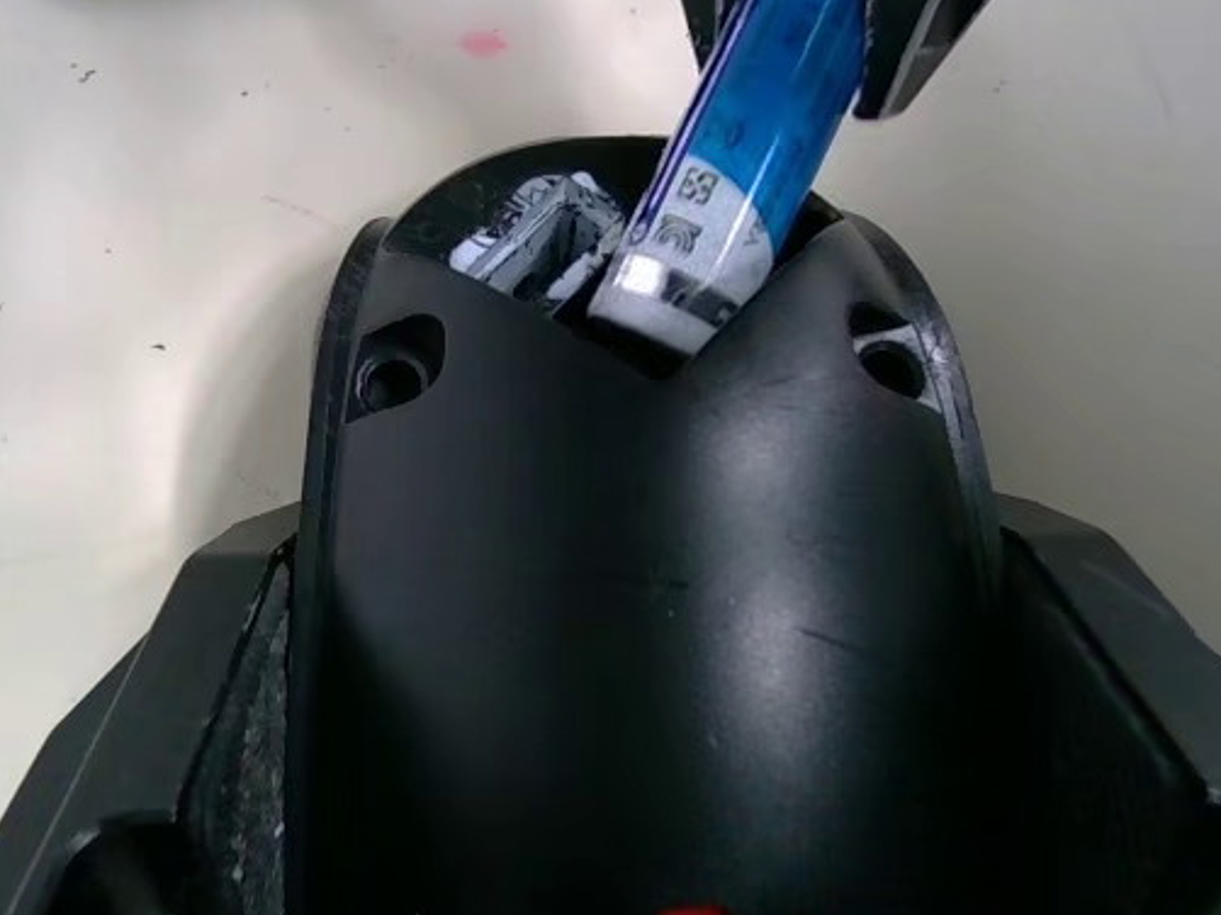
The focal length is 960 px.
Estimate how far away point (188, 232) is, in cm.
11.4
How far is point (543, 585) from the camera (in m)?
0.076
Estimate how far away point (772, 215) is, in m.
0.088
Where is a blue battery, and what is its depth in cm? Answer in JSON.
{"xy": [713, 222], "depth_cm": 8.6}
